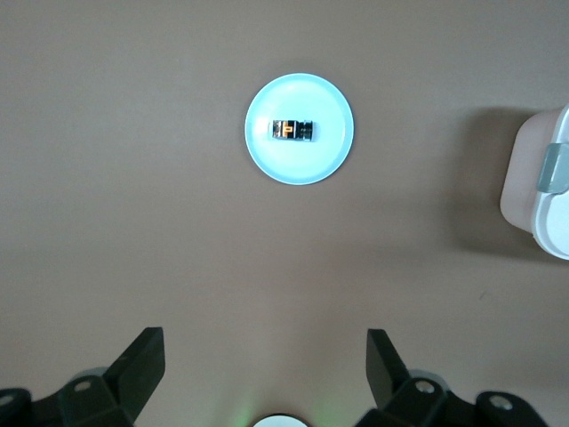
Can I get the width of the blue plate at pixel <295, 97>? roughly 18.7 cm
